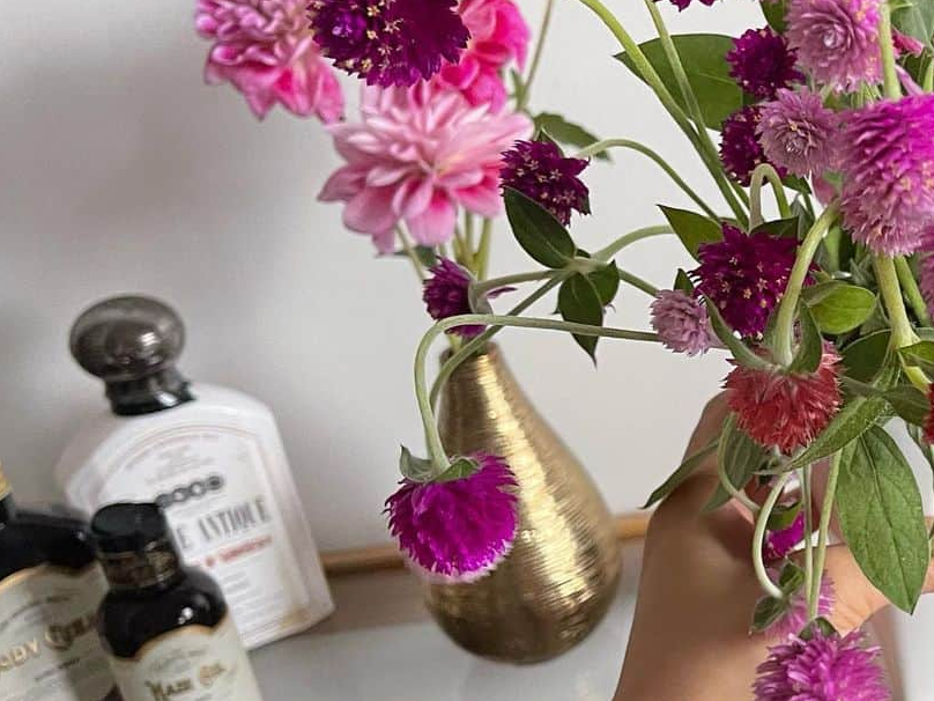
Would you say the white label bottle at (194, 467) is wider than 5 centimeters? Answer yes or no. yes
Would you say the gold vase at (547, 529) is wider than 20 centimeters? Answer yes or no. no
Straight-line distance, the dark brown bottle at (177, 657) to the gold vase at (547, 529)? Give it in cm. ~18.7 centimeters
